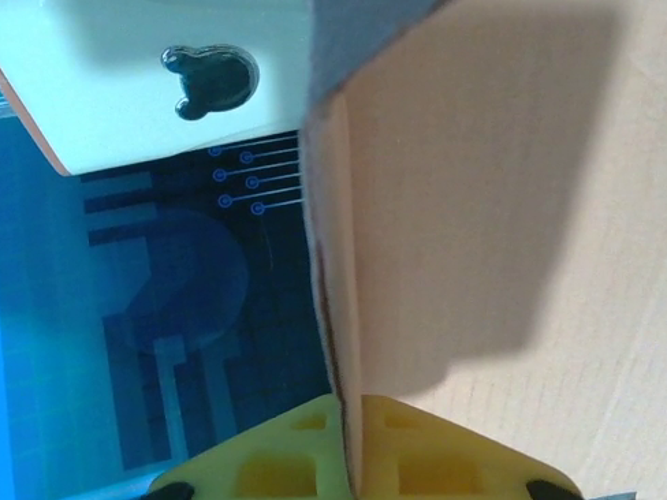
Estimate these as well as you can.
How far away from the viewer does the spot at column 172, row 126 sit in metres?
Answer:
Estimated at 0.263 m.
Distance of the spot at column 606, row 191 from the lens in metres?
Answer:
Its depth is about 0.088 m.
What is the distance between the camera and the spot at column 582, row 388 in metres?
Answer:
0.118 m.
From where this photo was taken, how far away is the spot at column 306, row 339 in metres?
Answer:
The depth is 0.661 m.
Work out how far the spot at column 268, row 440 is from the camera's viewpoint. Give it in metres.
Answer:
It's 0.075 m away.
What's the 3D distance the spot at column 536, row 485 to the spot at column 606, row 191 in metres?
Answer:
It comes to 0.050 m.
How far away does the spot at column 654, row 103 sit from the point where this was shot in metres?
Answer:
0.079 m.
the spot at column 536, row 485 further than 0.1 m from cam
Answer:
Nope
